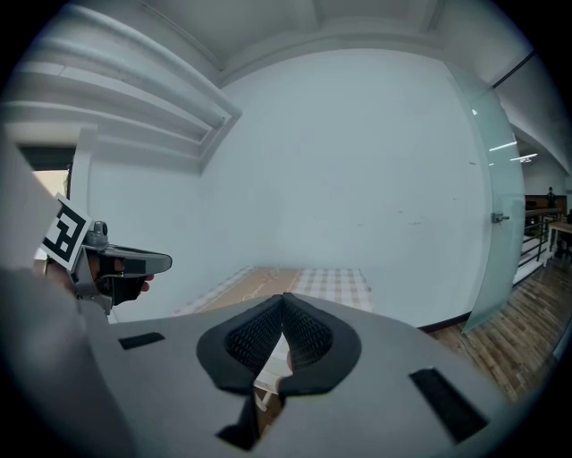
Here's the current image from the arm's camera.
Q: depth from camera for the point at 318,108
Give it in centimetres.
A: It's 73.2 centimetres away.
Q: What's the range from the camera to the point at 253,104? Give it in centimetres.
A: 86.1 centimetres, roughly.
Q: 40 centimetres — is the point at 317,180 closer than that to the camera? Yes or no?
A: No.
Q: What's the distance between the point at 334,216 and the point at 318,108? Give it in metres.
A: roughly 0.745 metres
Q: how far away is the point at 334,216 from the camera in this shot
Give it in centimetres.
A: Around 81.3 centimetres.
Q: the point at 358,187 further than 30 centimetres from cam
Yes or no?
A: Yes.
